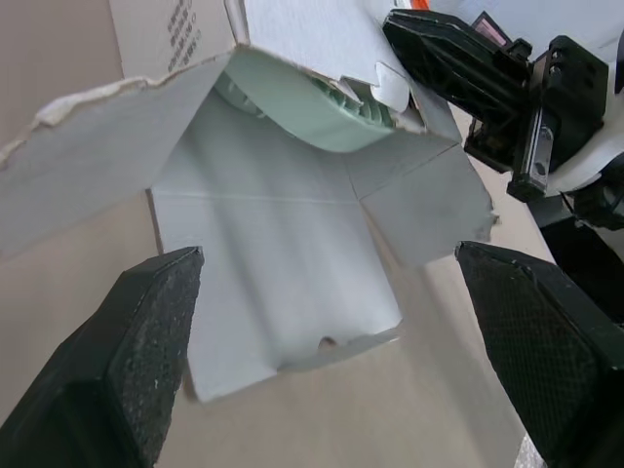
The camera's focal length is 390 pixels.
**Question:** Which has the larger depth value, the spot at pixel (532, 70) or the spot at pixel (197, 405)?
**Answer:** The spot at pixel (532, 70) is more distant.

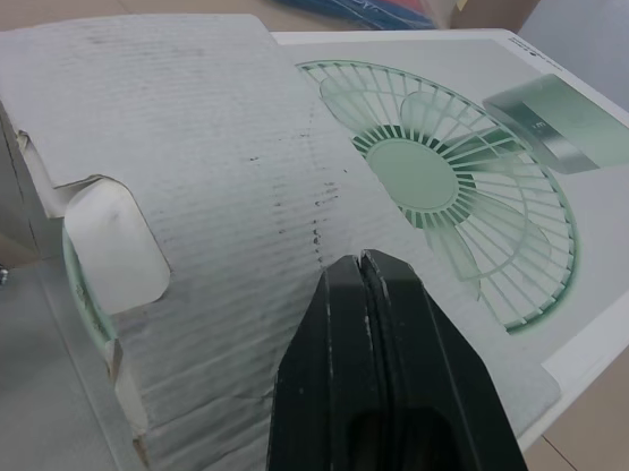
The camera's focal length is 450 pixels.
**Question:** Which has the larger depth value, the spot at pixel (181, 302) or the spot at pixel (492, 299)?
**Answer:** The spot at pixel (492, 299) is more distant.

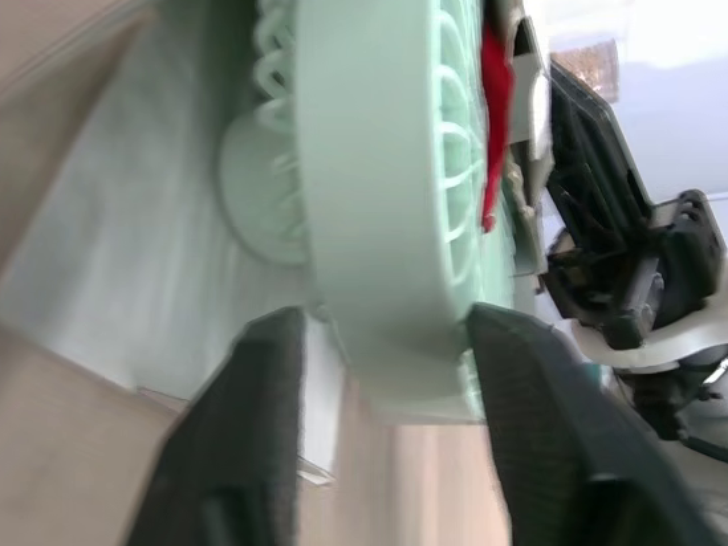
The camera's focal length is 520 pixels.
**Question:** Which has the larger depth value, the spot at pixel (88, 366) or the spot at pixel (313, 43)?
**Answer:** The spot at pixel (88, 366) is more distant.

